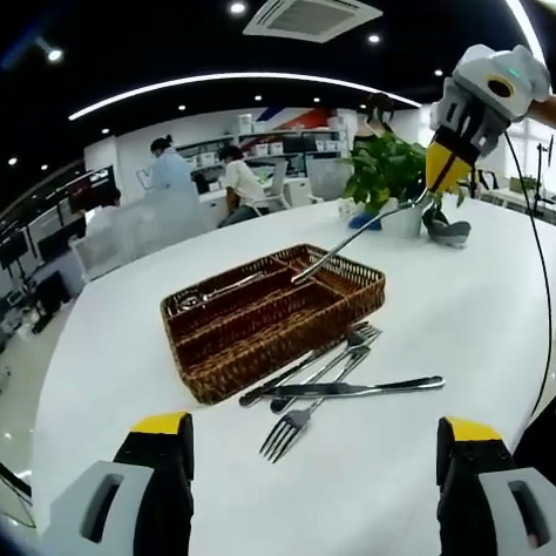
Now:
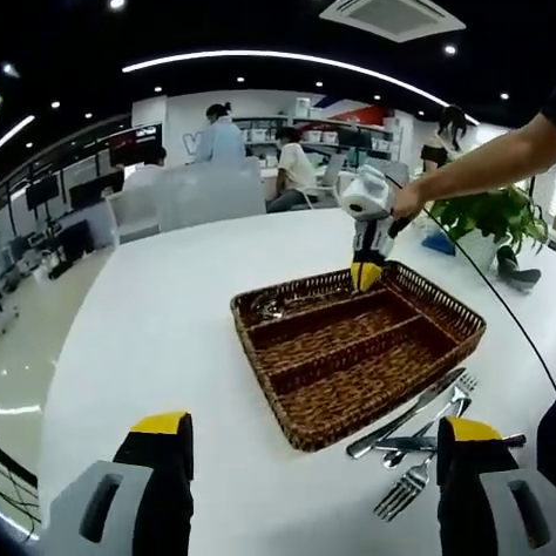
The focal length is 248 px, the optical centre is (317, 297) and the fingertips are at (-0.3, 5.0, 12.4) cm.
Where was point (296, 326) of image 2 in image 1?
[210, 311]
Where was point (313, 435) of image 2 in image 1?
[210, 389]
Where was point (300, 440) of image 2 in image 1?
[202, 396]
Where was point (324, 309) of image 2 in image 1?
[231, 292]
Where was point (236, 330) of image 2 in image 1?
[165, 324]
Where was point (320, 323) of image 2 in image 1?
[231, 306]
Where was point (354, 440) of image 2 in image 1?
[247, 392]
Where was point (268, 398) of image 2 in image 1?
[178, 367]
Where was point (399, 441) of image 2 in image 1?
[285, 389]
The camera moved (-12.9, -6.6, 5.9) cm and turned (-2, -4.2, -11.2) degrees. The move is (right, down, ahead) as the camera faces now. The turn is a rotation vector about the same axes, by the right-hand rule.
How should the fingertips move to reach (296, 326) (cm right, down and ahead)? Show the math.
In image 1: (210, 311)
Lens distortion: too large to triangulate
Depth ~ 36.7 cm
Right of the camera = (x - centre x) * depth / focal length = (296 - 317) * 36.7 / 248 = -3.1 cm
Down from the camera = (y - centre y) * depth / focal length = (326 - 297) * 36.7 / 248 = 4.3 cm
From the fingertips = (right, down, depth) - fingertips = (-3.1, 4.3, 36.7) - (-0.3, 5.0, 12.4) = (-2.8, -0.7, 24.3) cm
Would the fingertips close on that exact spot? no
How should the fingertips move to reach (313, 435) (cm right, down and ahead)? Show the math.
In image 1: (210, 389)
Lens distortion: too large to triangulate
Depth ~ 20.6 cm
Right of the camera ~ -0.4 cm
Down from the camera ~ 12.9 cm
From the fingertips = (right, down, depth) - fingertips = (-0.4, 12.9, 20.6) - (-0.3, 5.0, 12.4) = (-0.1, 7.9, 8.2) cm
Would the fingertips close on that exact spot? no
